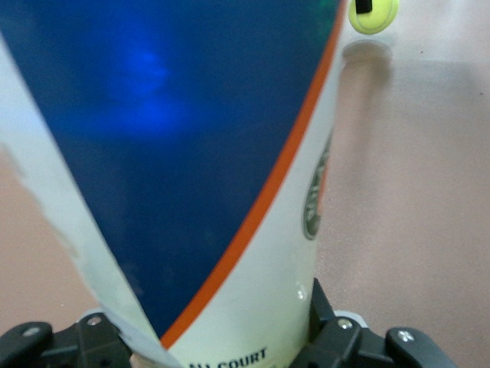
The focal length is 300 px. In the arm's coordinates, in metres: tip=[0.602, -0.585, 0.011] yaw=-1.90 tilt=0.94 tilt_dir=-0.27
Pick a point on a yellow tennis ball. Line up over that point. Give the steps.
Yellow tennis ball: pixel (368, 23)
Where the gripper would land: (231, 309)
Offset right in the picture ≈ 0.192 m
Offset up in the picture ≈ 0.392 m
Picture right, in the arm's axes = (cos(yaw), sin(yaw)) = (cos(-1.90), sin(-1.90)) = (-0.323, -0.946)
Picture up, in the arm's axes = (-sin(yaw), cos(yaw)) = (0.946, -0.323)
Move = offset right · picture right + offset up · picture up = 0.192 · (-0.323, -0.946) + 0.392 · (0.946, -0.323) = (0.309, -0.308) m
Target = tip + move = (0.602, -0.585) + (0.309, -0.308) = (0.911, -0.893) m
Length of the move = √(0.309² + (-0.308)²) = 0.436 m
Lined up to begin with (within 0.02 m)? 0.436 ≥ 0.02, so no
